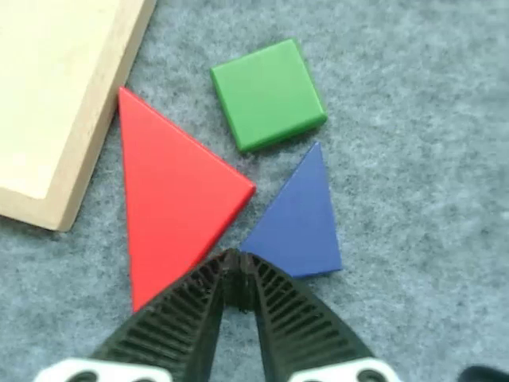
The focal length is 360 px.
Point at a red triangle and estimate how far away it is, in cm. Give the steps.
Location: (184, 195)
Edges: (126, 199), (254, 190)
Apparent size = √((254 - 126)² + (199 - 190)²) = 128 px
Real size ≈ 4.6 cm
Distance from the camera = focal length · real size / apparent size = 360 · 4.6 / 128 = 12.9 cm
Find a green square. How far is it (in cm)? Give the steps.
Location: (269, 99)
Edges: (225, 112), (311, 79)
Apparent size = √((311 - 225)² + (112 - 79)²) = 92 px
Real size ≈ 3.4 cm
Distance from the camera = focal length · real size / apparent size = 360 · 3.4 / 92 = 13.3 cm
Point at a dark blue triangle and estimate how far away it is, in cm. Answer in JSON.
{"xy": [294, 235], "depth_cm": 12.5}
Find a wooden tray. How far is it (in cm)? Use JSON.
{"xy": [69, 51], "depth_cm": 14.8}
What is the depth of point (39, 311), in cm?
13.6
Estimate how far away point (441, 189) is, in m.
0.14
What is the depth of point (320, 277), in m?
0.13
